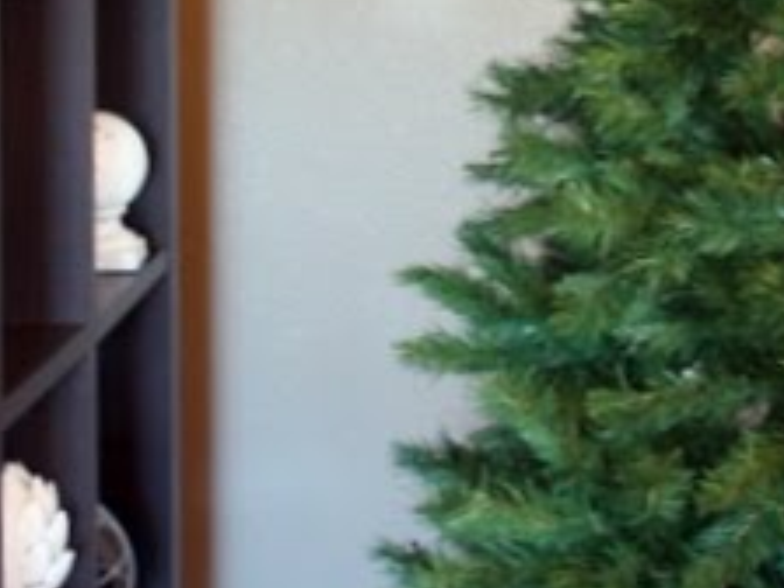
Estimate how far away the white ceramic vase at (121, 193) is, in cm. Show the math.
Edge pixels: (118, 114), (118, 275)
Actual span ~ 14.2 cm
Span in pixels = 275 - 114 = 161 px
Focal length ~ 3600 px
Distance from the camera = focal length * actual span / span in pixels = 3600 * 14.2 / 161 = 317.5 cm
